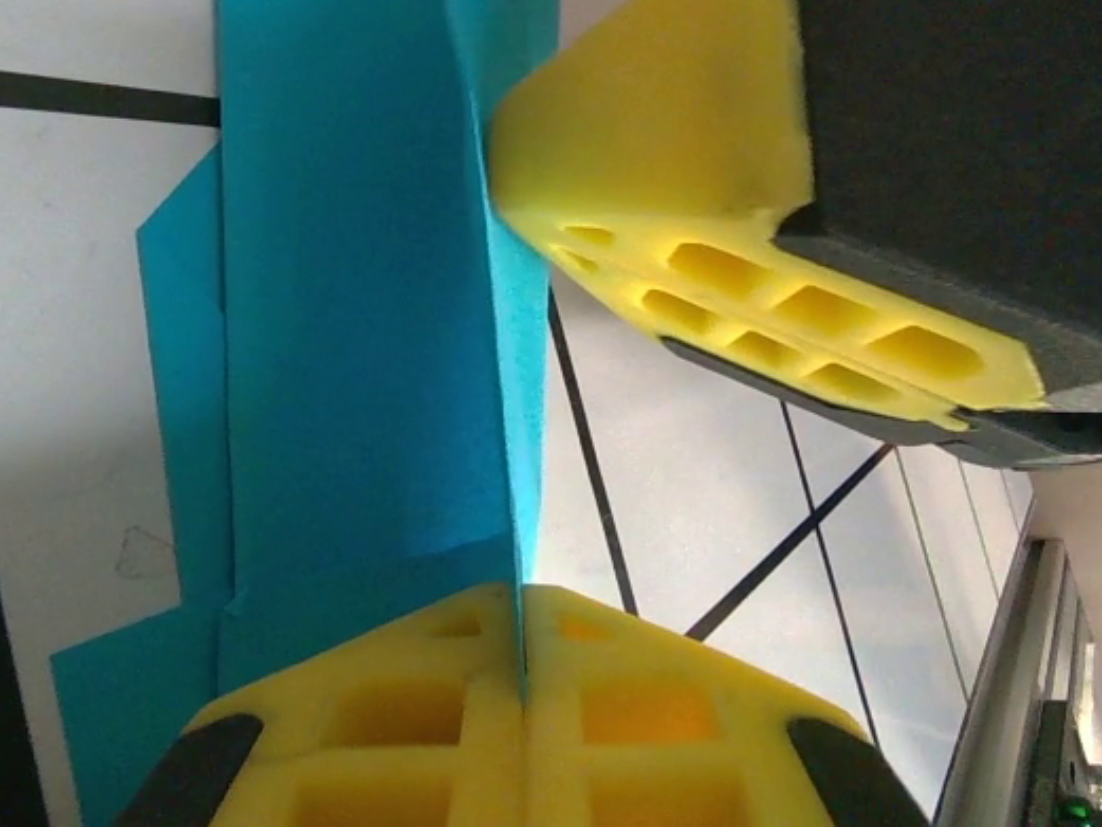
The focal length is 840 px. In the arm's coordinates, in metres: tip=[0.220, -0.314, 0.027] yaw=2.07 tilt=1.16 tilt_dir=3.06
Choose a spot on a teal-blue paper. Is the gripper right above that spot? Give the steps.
Teal-blue paper: at (350, 388)
Going straight down, the gripper lands at: (383, 635)
Error right in the image ≈ -0.010 m
Error up in the image ≈ 0.030 m
Image right, in the arm's axes = (cos(yaw), sin(yaw)) = (cos(2.07), sin(2.07)) = (-0.479, 0.878)
Image up, in the arm's axes = (-sin(yaw), cos(yaw)) = (-0.878, -0.479)
Move = error right × image right + error up × image up = -0.010 × (-0.479, 0.878) + 0.030 × (-0.878, -0.479) = (-0.022, -0.023) m
Goal = tip + move = (0.220, -0.314) + (-0.022, -0.023) = (0.198, -0.337) m
Length of the move = √((-0.022)² + (-0.023)²) = 0.032 m
Lined up (within 0.02 m)? 0.032 ≥ 0.02, so no
